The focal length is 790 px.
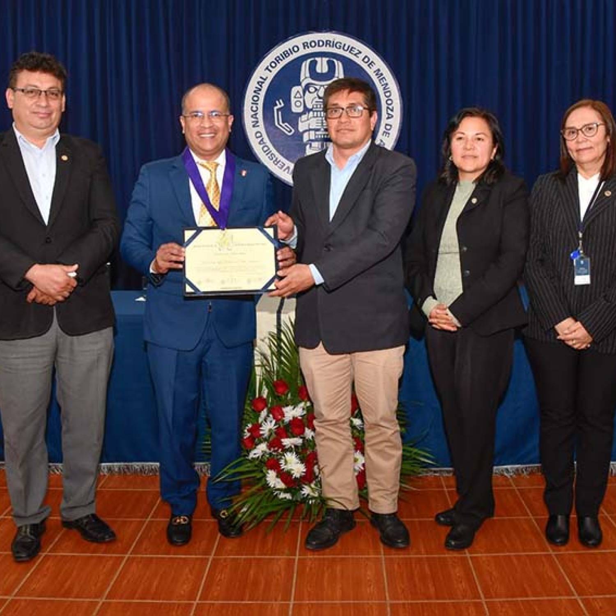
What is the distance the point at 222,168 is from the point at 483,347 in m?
1.12

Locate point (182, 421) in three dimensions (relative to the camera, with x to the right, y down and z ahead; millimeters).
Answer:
(-462, 418, 2904)

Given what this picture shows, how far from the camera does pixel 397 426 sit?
289cm

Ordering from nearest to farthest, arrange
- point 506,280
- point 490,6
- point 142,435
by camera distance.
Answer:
point 506,280, point 142,435, point 490,6

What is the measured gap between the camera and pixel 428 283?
9.30ft

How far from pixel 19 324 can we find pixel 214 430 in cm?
80

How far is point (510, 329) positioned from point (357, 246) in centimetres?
65

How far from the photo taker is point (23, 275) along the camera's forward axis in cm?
257

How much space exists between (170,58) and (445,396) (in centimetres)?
272

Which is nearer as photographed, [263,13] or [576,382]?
[576,382]

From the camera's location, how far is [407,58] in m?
4.52

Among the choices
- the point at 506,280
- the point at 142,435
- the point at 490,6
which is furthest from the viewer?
the point at 490,6

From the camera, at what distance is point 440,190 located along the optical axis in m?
2.86

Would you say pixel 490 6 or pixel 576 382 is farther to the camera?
pixel 490 6

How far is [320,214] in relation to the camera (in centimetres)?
273

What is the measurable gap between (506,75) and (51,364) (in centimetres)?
310

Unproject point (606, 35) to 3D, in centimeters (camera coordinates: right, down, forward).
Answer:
(170, -156, 449)

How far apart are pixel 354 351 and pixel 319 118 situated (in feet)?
7.23

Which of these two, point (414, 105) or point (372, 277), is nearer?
point (372, 277)

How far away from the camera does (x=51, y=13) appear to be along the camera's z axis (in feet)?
14.8

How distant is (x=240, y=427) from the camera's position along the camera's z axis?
3012 millimetres

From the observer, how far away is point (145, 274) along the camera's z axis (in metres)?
2.79

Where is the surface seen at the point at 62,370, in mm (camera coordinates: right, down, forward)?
(-879, 223, 2812)
